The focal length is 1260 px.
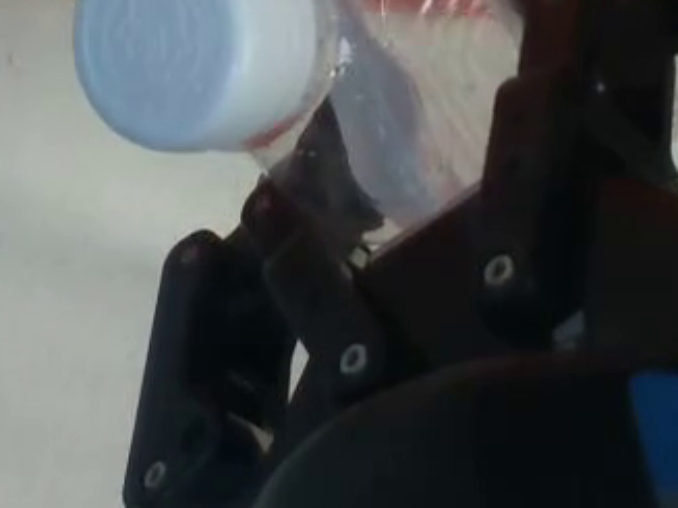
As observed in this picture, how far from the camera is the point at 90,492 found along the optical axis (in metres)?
0.558

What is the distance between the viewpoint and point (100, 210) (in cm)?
45.6

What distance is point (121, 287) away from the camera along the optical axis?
1.592ft

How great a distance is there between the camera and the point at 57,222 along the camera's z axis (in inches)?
17.79

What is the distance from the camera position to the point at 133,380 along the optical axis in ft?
1.711

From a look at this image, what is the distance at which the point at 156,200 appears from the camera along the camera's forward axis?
46.3 cm

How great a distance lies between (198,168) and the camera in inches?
18.09

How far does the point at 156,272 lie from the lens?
1.596 feet

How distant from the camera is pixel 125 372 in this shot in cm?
51.7
